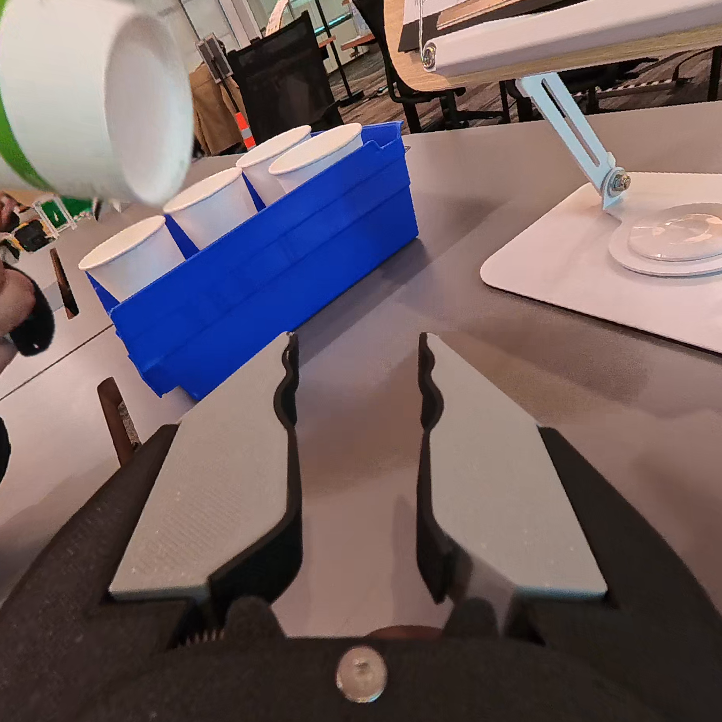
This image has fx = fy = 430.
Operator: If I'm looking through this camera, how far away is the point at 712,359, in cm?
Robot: The camera is 21.2 centimetres from the point at 712,359.
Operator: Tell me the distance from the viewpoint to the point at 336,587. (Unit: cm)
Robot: 19.6 centimetres, roughly.
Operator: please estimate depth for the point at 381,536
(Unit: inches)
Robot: Approximately 8.2 inches.
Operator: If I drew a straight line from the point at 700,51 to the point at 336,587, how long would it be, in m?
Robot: Straight line: 3.546 metres.
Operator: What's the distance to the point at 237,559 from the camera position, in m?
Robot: About 0.065 metres.
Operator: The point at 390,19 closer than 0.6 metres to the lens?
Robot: Yes.
